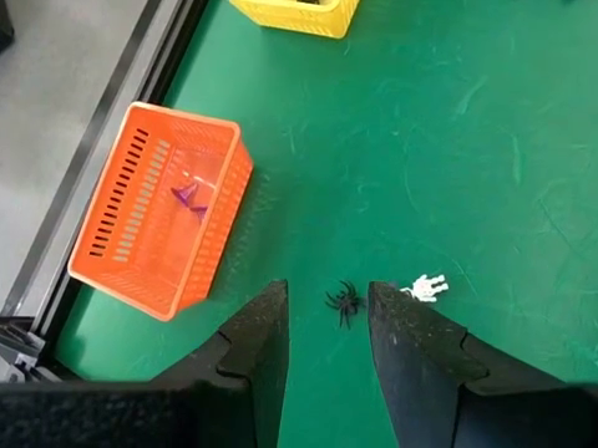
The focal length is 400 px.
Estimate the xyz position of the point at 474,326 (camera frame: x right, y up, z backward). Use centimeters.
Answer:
(11.7, -6.9, -27.1)

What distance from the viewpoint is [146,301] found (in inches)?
11.68

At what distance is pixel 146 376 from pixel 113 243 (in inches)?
4.72

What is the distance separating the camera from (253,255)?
33.4 centimetres

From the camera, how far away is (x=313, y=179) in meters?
0.329

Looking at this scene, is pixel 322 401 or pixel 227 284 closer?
pixel 322 401

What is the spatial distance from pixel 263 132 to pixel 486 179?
183 millimetres

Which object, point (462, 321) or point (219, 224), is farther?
point (219, 224)

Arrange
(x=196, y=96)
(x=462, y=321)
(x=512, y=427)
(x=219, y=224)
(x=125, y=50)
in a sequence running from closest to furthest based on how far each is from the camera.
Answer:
(x=512, y=427) → (x=462, y=321) → (x=219, y=224) → (x=196, y=96) → (x=125, y=50)

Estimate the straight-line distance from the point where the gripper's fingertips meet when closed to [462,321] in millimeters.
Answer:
199

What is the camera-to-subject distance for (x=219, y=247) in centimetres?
33.4

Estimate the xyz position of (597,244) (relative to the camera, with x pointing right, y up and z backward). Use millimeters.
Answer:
(190, -13, -257)

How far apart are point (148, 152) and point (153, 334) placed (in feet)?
0.528

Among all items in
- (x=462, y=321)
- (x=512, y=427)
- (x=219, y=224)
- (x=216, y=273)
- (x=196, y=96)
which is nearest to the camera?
(x=512, y=427)

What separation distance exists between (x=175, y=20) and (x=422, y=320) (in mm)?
411

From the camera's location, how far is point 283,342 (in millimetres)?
84

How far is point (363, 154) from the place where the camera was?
32.0cm

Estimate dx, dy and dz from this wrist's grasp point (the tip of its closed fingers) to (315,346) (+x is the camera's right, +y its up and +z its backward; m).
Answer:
(0.004, -0.072, -0.193)

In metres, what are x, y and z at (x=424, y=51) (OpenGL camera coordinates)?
(0.098, 0.136, -0.319)

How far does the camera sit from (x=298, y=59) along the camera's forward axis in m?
0.355

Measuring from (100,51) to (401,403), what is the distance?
1.977 m

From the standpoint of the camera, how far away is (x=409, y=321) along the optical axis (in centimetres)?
7.9

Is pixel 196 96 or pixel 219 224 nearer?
pixel 219 224

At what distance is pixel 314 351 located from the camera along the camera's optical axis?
302 mm

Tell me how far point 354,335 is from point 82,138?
167.7cm

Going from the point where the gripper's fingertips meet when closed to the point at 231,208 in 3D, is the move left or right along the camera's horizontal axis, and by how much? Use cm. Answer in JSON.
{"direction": "left", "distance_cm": 6.4}

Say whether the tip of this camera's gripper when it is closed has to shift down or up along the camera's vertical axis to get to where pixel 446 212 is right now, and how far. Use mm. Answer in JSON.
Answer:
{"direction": "up", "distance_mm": 29}
